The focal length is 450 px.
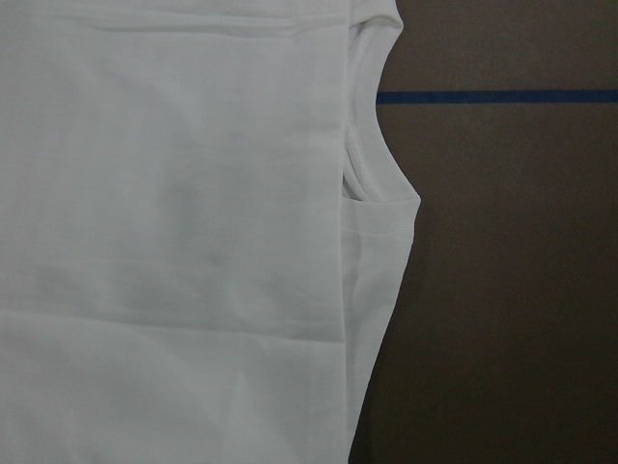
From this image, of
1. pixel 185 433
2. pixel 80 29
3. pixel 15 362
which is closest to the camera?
pixel 185 433

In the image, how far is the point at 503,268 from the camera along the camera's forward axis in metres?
0.272

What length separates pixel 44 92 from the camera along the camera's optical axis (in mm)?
352

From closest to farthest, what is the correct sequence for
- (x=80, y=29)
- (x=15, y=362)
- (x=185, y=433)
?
1. (x=185, y=433)
2. (x=15, y=362)
3. (x=80, y=29)

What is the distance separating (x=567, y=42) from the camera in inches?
12.41

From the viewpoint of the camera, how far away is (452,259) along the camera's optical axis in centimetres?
27.8

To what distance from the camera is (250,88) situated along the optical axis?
333mm

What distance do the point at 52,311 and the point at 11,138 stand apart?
0.144 meters

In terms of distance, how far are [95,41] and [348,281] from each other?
29.0 centimetres

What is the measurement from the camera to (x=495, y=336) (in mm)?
261

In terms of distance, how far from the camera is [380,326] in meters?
0.268

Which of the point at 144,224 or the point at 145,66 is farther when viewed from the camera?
the point at 145,66

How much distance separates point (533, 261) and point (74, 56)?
1.236 feet

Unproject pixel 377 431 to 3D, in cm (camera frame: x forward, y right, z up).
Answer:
(25.3, 3.8, -11.4)

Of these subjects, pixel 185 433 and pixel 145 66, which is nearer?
pixel 185 433

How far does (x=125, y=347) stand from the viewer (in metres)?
0.283

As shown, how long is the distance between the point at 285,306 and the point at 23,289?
182 millimetres

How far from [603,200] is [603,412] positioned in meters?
0.125

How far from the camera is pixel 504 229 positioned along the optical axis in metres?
0.279

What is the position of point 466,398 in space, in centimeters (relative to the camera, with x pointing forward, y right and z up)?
(25.2, 8.9, -9.5)

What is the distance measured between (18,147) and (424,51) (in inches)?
12.29

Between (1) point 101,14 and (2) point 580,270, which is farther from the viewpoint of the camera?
(1) point 101,14

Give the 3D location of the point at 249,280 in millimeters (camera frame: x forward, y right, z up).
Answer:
(286, -39, -32)
